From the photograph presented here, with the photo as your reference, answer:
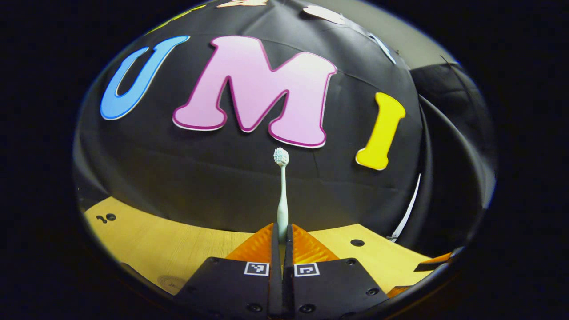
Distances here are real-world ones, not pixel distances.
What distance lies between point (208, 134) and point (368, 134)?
457mm

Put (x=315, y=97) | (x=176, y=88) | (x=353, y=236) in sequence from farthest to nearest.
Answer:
(x=353, y=236) → (x=315, y=97) → (x=176, y=88)

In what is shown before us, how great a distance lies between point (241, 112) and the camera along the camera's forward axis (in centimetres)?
27.1

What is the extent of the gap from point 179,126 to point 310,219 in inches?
18.04

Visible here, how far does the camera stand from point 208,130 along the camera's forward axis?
0.259 meters

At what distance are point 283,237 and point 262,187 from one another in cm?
22.7

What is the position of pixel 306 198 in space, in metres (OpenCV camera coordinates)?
(0.063, 0.112, 0.379)

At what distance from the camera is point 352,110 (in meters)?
0.362

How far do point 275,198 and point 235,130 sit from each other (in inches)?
8.31

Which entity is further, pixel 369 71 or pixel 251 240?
pixel 369 71

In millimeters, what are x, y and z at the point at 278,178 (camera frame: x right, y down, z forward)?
(-11, 42, 339)

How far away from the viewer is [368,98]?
1.216 ft

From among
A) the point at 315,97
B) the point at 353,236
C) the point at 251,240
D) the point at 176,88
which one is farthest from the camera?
the point at 353,236

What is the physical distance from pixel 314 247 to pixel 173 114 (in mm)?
351

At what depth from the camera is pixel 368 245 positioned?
361 millimetres

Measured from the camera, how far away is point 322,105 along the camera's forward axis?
32.8 centimetres

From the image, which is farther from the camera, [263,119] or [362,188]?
[362,188]

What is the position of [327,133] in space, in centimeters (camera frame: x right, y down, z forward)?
(11.3, -8.7, 34.9)

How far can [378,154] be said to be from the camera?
1.386 ft

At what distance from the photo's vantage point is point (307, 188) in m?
0.370

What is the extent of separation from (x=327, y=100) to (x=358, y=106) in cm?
12.0

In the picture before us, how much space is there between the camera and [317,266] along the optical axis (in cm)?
6.0

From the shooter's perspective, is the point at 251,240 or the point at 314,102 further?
the point at 314,102
